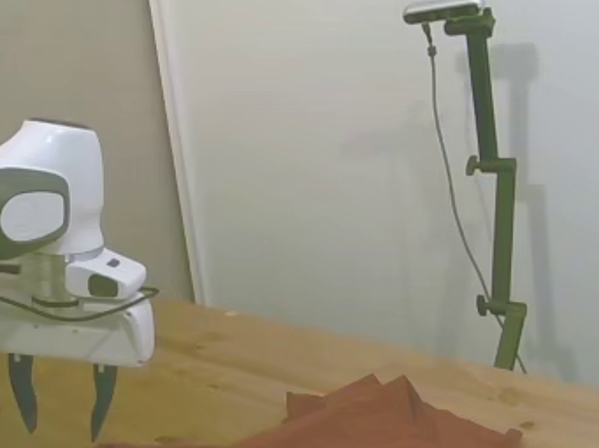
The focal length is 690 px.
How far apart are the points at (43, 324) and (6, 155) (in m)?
0.200
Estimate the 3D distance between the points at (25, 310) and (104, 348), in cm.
9.6
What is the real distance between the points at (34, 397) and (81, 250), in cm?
19.7
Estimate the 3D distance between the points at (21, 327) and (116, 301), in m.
0.119
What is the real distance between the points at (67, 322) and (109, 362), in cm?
6.3
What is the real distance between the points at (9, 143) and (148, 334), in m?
0.242
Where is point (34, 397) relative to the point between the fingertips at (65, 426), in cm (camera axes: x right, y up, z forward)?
-3.4, 3.4, -0.8
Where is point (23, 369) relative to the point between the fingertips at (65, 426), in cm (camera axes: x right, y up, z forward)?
-4.2, 6.8, -1.8
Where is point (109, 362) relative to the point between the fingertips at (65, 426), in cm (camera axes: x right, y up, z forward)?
5.6, 8.0, -4.0
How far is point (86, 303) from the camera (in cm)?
71.4
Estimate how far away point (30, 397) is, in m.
0.771
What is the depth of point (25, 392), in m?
0.771
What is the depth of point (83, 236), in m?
0.705
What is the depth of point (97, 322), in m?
0.732
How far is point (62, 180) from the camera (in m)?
0.662
